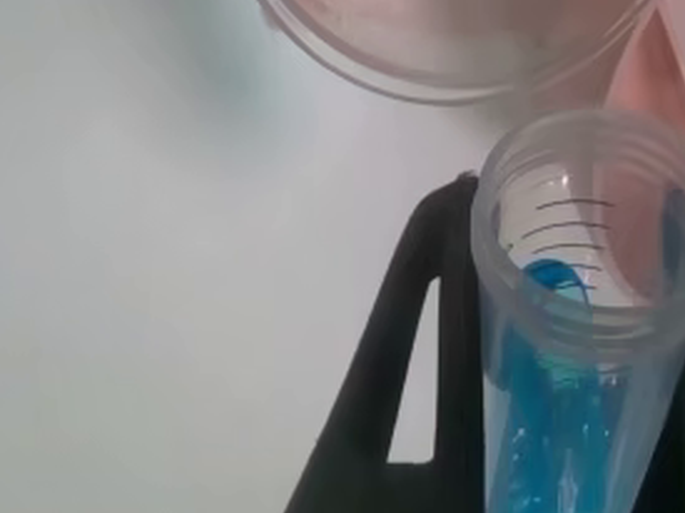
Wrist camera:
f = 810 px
Comparing how far the point at (245, 113) and the point at (18, 491) are from the camera, the nearer is the point at (245, 113).
The photo places the point at (168, 58) at a depth of 22 cm.
The z-distance from the camera to the point at (31, 387) is 26 cm.
From the lens, the point at (53, 422) is about 27 cm away.
